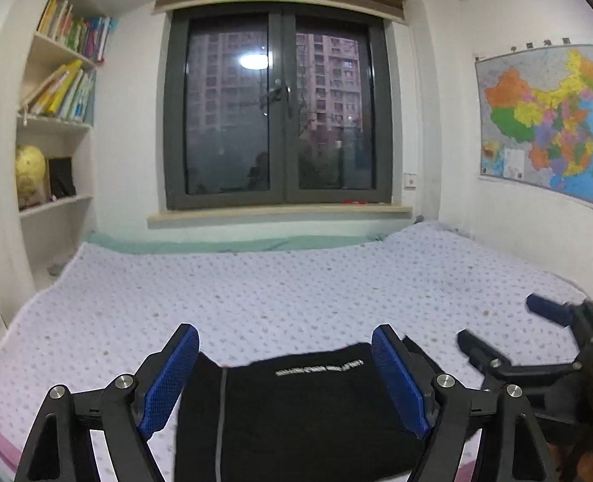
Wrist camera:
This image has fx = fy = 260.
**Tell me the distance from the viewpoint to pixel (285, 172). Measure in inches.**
54.1

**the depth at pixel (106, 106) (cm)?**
104.1

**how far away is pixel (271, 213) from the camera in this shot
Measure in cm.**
127.9

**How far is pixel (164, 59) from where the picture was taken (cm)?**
107.5

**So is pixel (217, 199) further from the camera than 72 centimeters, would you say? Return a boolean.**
true

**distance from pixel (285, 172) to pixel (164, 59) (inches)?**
39.3

